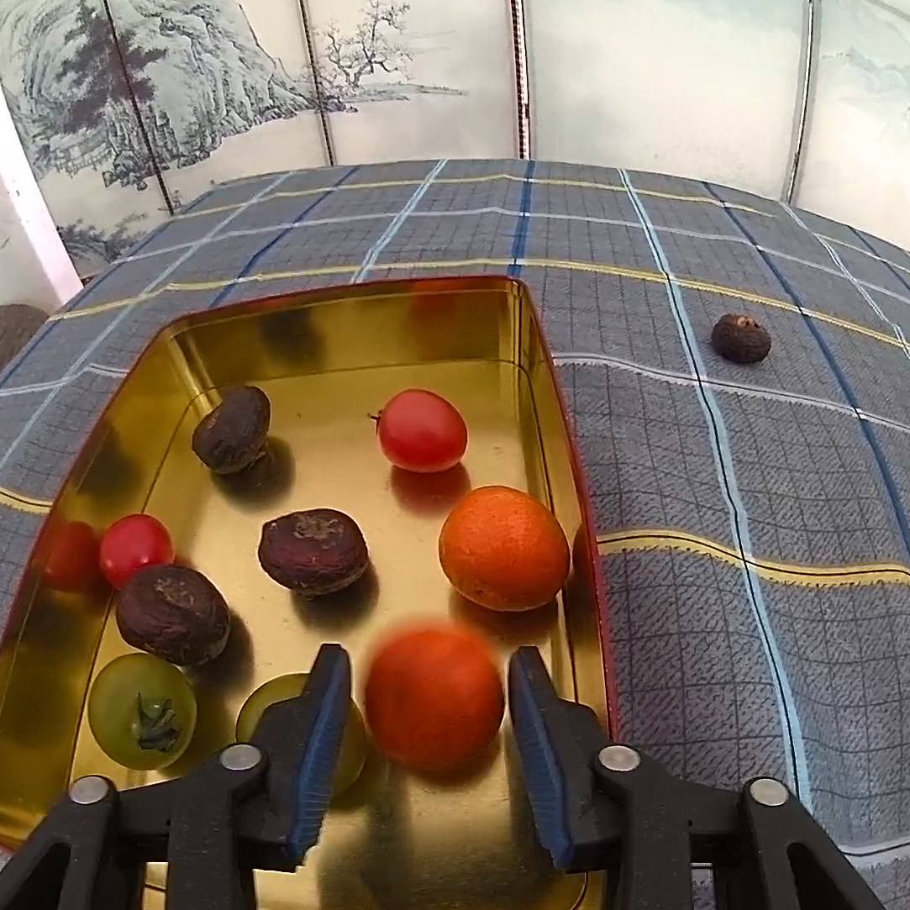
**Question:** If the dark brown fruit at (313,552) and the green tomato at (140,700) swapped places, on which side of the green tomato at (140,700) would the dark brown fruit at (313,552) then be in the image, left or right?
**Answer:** left

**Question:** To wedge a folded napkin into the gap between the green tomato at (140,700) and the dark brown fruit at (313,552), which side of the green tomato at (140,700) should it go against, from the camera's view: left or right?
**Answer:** right

